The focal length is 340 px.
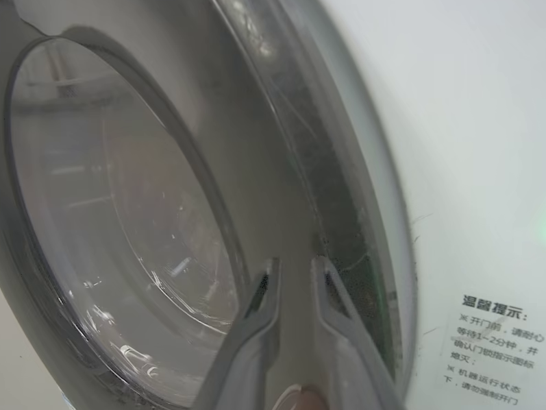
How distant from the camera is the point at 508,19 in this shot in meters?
0.085

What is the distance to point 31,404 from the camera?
2.194ft

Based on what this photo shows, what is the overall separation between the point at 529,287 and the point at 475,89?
6.3cm

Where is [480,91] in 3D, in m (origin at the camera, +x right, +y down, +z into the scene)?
(0.059, -0.032, 0.094)

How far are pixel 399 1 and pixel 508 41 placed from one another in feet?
0.107

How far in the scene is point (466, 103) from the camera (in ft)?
0.316

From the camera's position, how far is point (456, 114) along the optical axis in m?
0.099

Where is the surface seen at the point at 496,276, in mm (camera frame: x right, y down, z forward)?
(72, 23, 105)

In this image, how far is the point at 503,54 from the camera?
88 mm

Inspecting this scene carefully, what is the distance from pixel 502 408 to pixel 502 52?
122mm

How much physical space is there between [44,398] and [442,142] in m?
0.889

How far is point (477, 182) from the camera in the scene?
10.1 centimetres

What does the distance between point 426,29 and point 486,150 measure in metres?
0.040

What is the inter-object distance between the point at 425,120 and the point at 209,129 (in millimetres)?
71

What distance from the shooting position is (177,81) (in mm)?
118

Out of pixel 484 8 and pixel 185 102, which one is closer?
pixel 484 8

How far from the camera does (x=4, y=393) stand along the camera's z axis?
69.1cm

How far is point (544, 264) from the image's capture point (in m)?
0.097

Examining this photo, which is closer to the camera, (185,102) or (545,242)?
(545,242)

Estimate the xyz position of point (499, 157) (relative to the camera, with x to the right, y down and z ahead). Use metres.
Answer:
(0.066, -0.014, 0.096)
